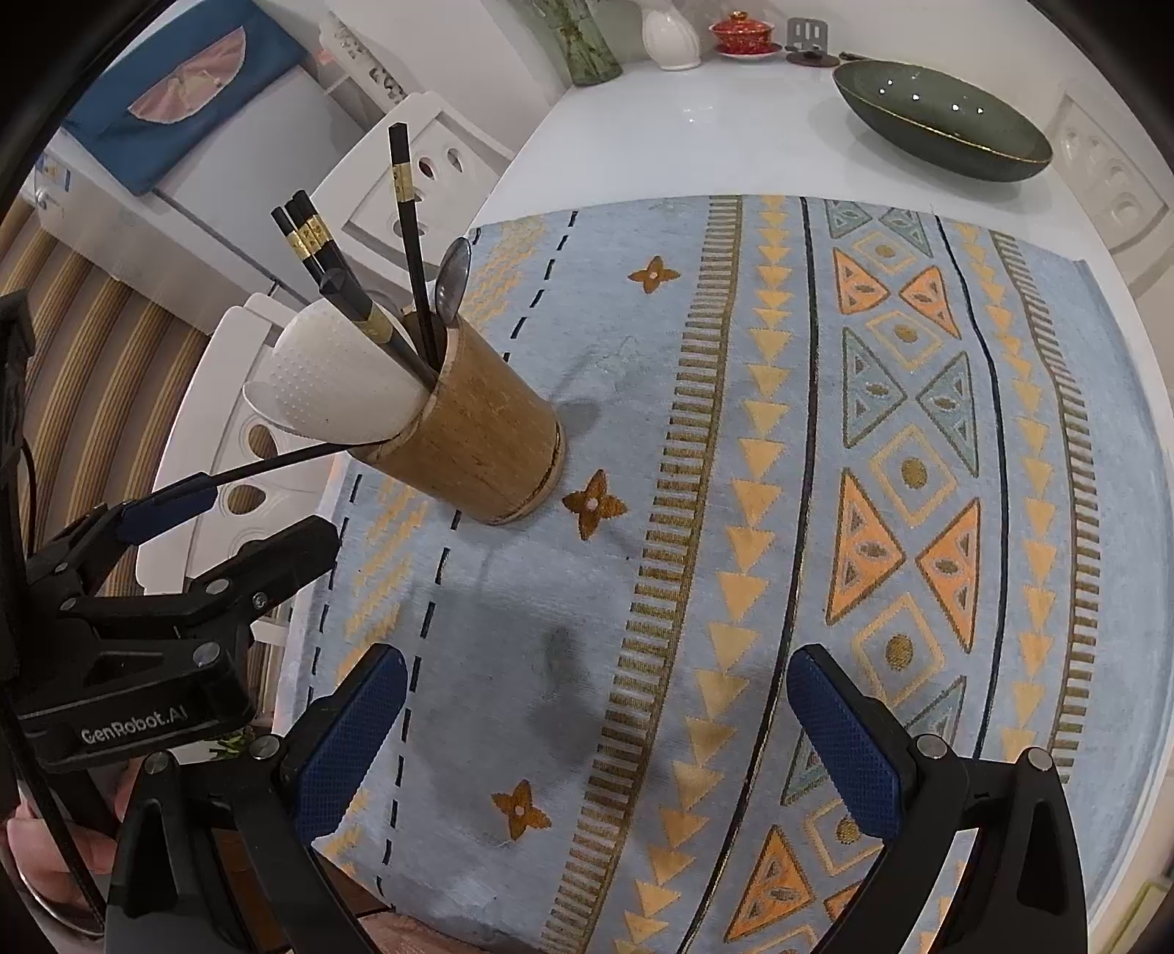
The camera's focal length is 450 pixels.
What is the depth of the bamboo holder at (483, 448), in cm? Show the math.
Physical size: about 8.5 cm
Edges: (431, 495), (522, 380)
Size in the image = sqrt((522 - 431)^2 + (495 - 380)^2) = 147 px
Distance from the camera = focal length * physical size / size in the image = 450 * 8.5 / 147 = 26.0 cm
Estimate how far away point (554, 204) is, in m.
0.423
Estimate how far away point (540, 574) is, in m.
0.289
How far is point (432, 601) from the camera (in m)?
0.315
